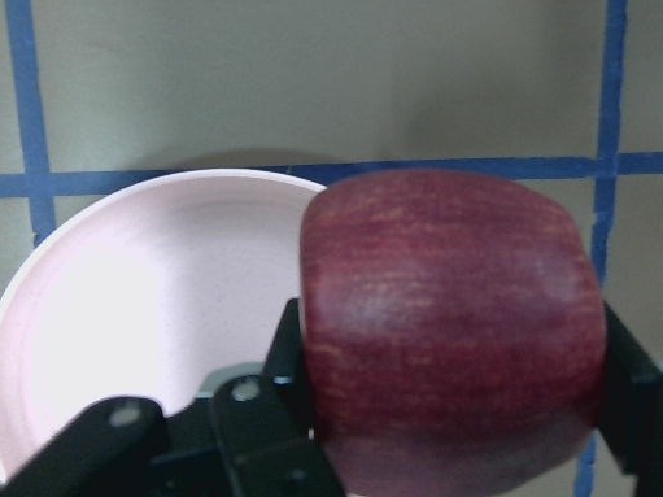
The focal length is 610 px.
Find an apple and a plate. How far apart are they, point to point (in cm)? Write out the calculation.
Apple: pixel (453, 321), depth ≈ 11.9 cm
Plate: pixel (162, 288), depth ≈ 25.7 cm
Gap across the image ≈ 11.3 cm
Depth gap = 25.7 - 11.9 = 13.8 cm
Total distance = √(gap across the image² + depth gap²) = √(11.3² + 13.8²) = 17.8 cm
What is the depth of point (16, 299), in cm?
23.2
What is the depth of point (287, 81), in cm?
24.9
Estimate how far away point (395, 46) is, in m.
0.250
